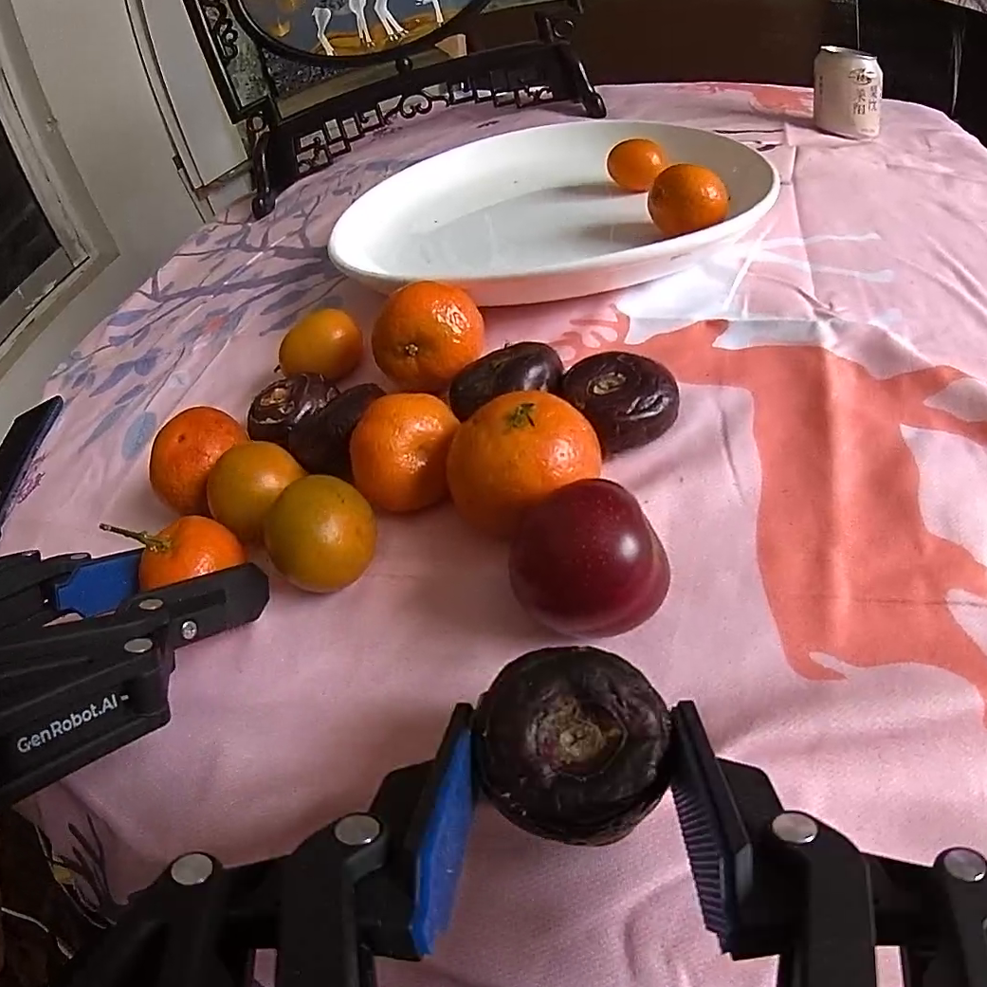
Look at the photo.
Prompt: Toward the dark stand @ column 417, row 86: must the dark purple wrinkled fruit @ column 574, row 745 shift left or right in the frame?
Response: left

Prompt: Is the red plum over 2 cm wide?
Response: yes

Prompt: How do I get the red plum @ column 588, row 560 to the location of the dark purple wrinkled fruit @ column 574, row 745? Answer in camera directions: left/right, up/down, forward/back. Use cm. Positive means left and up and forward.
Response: (0, -3, -3)

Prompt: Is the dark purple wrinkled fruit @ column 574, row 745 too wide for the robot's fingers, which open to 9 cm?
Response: no

